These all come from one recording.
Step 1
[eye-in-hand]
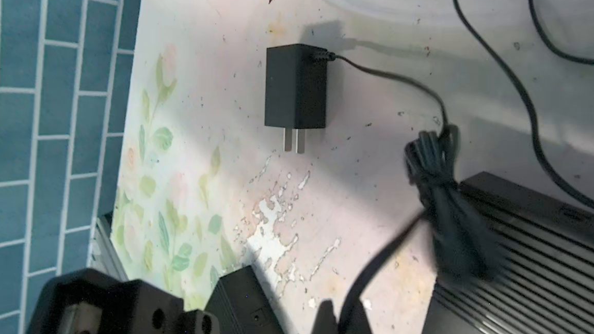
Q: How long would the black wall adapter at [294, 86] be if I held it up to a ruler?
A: 6.9 centimeters or so.
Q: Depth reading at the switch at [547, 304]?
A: Approximately 12.1 centimeters.
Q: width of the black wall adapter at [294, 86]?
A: 4.0 centimeters or so.
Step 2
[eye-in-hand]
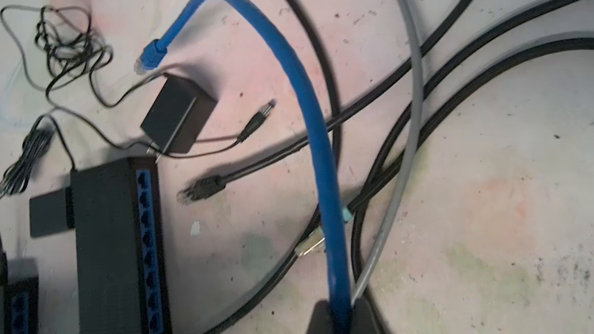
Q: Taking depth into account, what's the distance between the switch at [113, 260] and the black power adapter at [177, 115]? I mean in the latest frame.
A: About 11.8 centimeters apart.
